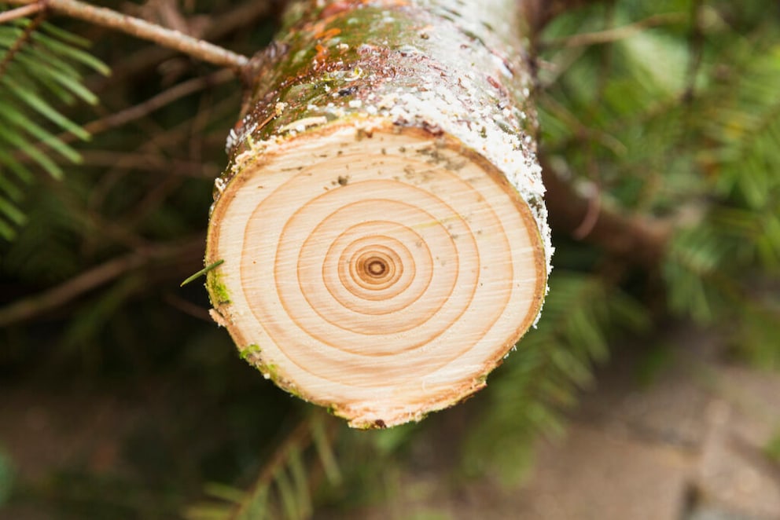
The brown twig at <152, 104> or the bare branch at <603, 223>: which one is nearer the camera?
Answer:
brown twig
The surface at <731, 170> or the surface at <753, 403>: which one is nearer the camera?
Answer:
surface at <731, 170>
The surface at <378, 217> or the surface at <684, 328>: which one is nearer the camera?
Answer:
surface at <378, 217>
How far is the surface at <684, 328> away from the brown twig at <152, 104>, in centimeters? Roughly is fine.
Answer:
37
What distance separates the bare branch at <603, 223> from the surface at <378, 217>, in centimeters? Roughly is fine.
Answer:
24
distance the surface at <731, 170> and the surface at <753, 403>
Give it in centimeters. Roughly is fine.
Answer:
18
